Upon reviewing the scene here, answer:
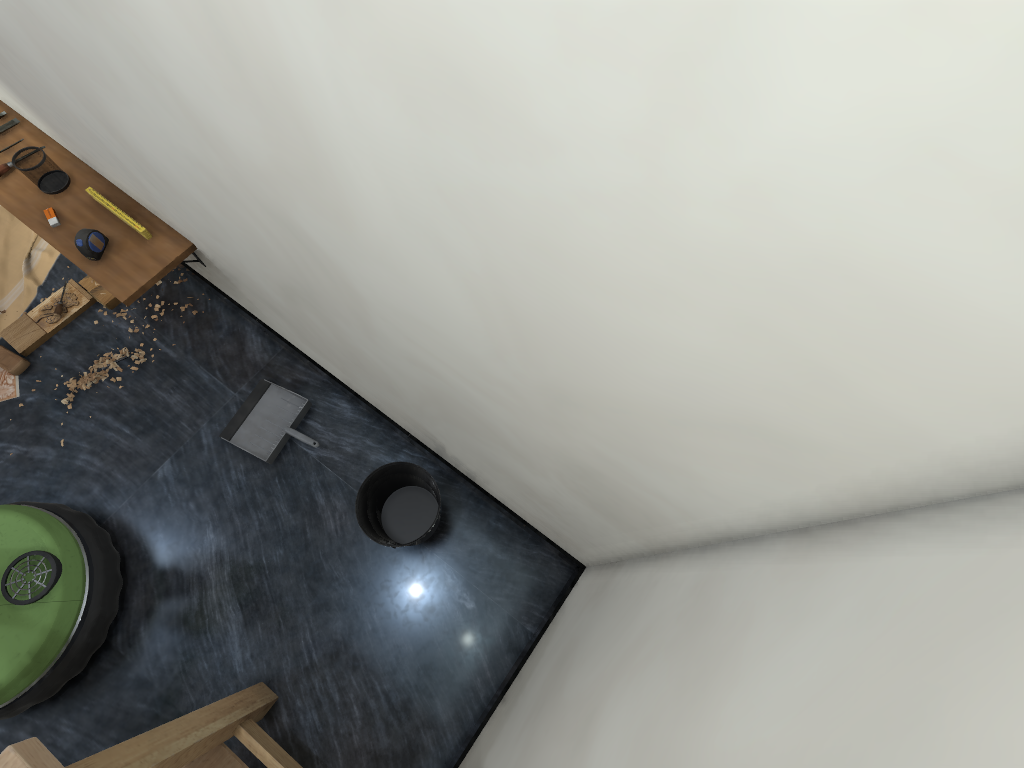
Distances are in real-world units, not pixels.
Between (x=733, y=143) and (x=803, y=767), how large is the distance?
365 millimetres

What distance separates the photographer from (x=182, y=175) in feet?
3.09

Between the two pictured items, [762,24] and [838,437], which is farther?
[838,437]

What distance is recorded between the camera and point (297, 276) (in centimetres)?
99.6

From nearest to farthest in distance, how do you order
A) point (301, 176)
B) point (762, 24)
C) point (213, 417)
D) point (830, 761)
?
point (762, 24)
point (830, 761)
point (301, 176)
point (213, 417)

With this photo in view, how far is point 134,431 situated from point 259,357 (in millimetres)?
468

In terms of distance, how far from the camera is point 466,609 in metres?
1.62

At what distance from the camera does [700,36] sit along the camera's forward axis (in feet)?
0.72

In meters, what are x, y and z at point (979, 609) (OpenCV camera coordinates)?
(0.251, 0.121, 0.277)

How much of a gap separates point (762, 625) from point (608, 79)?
1.498 feet

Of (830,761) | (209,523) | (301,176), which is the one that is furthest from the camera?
(209,523)

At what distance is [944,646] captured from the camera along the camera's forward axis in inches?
11.11

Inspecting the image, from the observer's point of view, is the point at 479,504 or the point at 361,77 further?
the point at 479,504

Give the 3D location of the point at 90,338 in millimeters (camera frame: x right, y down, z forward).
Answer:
(-1540, -166, 1889)

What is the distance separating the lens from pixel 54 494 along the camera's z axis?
1686 mm

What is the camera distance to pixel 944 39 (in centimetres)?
17.5

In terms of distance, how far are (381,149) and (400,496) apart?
143.5 centimetres

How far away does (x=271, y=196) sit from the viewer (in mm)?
727

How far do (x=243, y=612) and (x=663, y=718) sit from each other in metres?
1.49

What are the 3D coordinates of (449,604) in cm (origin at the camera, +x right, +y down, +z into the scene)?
(-19.7, 69.4, 162.7)

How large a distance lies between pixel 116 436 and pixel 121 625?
0.61 m

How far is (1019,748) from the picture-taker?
218mm

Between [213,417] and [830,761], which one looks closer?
[830,761]
